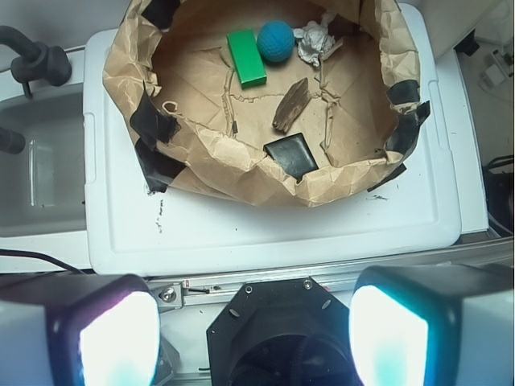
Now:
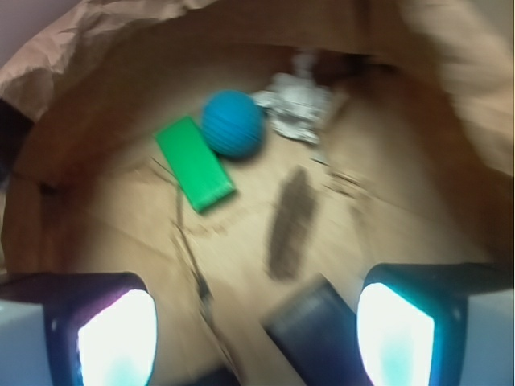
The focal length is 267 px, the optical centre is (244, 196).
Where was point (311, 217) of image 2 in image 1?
[303, 107]
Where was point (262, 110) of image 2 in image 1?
[296, 40]
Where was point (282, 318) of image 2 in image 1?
[274, 146]
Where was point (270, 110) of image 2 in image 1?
[300, 41]
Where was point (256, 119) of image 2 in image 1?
[291, 43]
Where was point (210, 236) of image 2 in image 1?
[244, 102]
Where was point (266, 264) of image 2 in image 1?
[272, 124]
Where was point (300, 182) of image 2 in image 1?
[304, 87]
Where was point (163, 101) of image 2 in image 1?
[238, 15]
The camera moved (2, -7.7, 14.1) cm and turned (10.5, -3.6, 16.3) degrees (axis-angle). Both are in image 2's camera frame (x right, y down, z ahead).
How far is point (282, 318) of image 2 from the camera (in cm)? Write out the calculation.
In image 1: (274, 146)
Lens distortion: small
Corrected for the turn = (274, 146) rotated by (-10.5, 3.6, -16.3) degrees = (282, 186)
Disparity in y = 186 - 318 = -132 px
Pixels from centre = 186 - 196 = -10 px
Depth = (focal length * move down - pixels from centre * move ahead) / disparity = (267 * (-7.7) - (-10) * 14.1) / (-132) = (-2055.9 - (-141)) / (-132) = -1914.9 / (-132) = 14.5 cm
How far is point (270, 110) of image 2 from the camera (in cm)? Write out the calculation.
In image 1: (300, 41)
Lens distortion: too large to triangulate
Depth: about 17.9 cm
